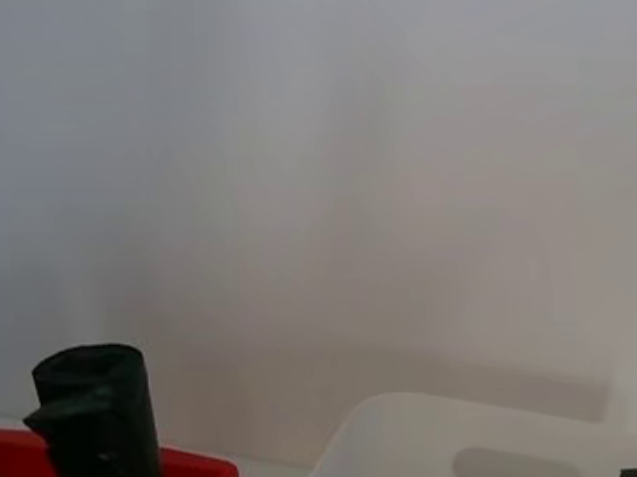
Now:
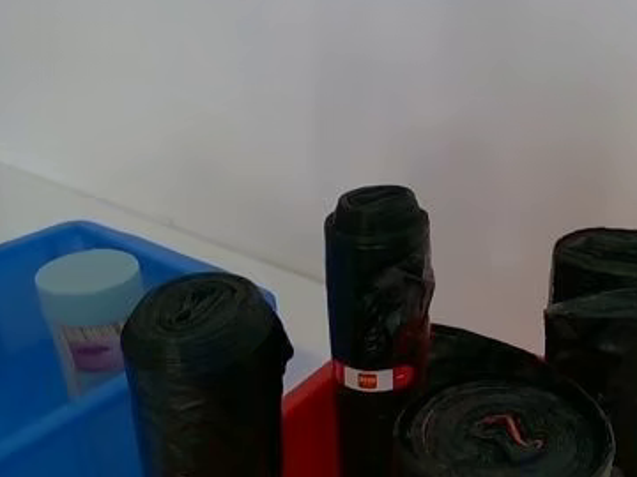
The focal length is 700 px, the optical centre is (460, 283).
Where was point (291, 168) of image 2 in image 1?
out of view
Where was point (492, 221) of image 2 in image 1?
[69, 328]
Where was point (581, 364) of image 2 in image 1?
[63, 450]
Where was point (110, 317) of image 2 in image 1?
out of view
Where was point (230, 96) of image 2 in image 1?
out of view
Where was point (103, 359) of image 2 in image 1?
out of view
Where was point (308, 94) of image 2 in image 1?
out of view
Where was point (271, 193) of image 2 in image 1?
out of view
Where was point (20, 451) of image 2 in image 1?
out of view
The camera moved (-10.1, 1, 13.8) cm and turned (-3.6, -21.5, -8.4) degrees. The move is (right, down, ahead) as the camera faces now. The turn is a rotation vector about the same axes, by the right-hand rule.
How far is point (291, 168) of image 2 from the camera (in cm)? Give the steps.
Match in image 1: out of view, so can't triangulate
Depth by eye ≈ 50.9 cm
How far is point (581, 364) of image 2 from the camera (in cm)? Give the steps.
Match in image 1: (63, 450)
Lens distortion: small
Without the rotation = (63, 450) rotated by (3.6, 21.5, 8.4) degrees = (349, 352)
Shift in x = 349 − 581 = -232 px
Pixels from centre = 349 − 460 = -111 px
Depth = (focal length × move right − pixels from centre × move ahead) ÷ shift = (700 × (-10.1) − (-111) × 13.8) ÷ (-232) = (-7070 − (-1531.8)) ÷ (-232) = -5538.2 ÷ (-232) = 23.9 cm
